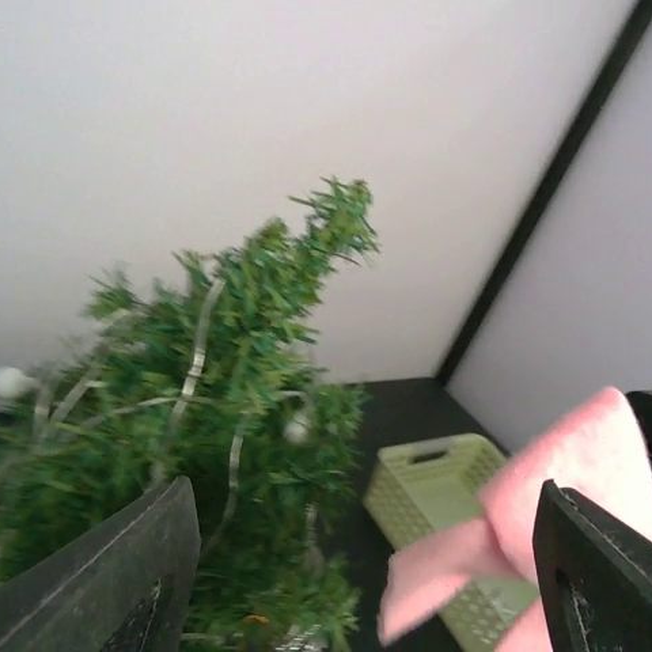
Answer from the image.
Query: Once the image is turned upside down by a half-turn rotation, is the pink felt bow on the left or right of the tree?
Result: Left.
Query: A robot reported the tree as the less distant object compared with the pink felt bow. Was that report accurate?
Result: No.
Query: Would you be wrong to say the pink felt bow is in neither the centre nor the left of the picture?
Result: No.
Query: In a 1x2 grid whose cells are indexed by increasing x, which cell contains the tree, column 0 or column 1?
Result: Column 0.
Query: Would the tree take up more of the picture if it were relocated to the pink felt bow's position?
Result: Yes.
